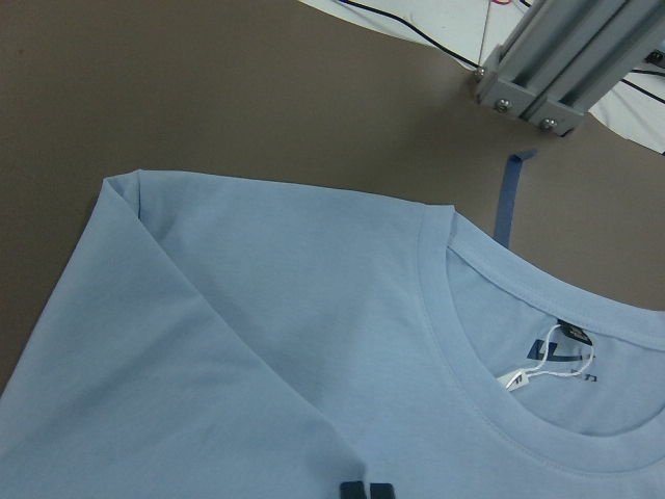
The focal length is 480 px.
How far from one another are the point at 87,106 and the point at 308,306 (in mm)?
152

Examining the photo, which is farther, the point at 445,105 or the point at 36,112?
the point at 445,105

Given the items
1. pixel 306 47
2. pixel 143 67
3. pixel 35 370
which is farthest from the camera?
pixel 306 47

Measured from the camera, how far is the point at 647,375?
262 millimetres

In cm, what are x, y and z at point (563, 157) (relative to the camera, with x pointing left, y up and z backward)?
(-15.0, 6.2, -31.4)

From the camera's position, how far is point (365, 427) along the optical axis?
0.213m

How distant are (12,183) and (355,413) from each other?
188 millimetres

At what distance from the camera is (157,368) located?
20.2 centimetres

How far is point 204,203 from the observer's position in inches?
9.39

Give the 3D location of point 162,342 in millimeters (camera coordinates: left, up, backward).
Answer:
(73, -39, -207)

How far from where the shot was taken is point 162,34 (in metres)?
0.276

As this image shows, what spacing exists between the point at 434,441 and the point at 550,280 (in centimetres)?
11.6

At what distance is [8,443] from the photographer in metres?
0.178

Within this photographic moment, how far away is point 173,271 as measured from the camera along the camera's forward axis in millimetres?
221

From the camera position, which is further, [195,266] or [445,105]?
[445,105]

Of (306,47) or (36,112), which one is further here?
(306,47)

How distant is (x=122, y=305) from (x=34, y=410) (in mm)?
51

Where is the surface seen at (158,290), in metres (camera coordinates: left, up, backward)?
(0.078, -0.017, -0.216)

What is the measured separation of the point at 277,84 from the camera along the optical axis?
28.2 centimetres

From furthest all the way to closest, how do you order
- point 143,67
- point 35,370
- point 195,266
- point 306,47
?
point 306,47, point 143,67, point 195,266, point 35,370

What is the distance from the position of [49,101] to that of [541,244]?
27.6 centimetres

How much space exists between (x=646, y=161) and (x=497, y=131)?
11.5 centimetres

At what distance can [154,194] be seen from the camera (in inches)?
9.19
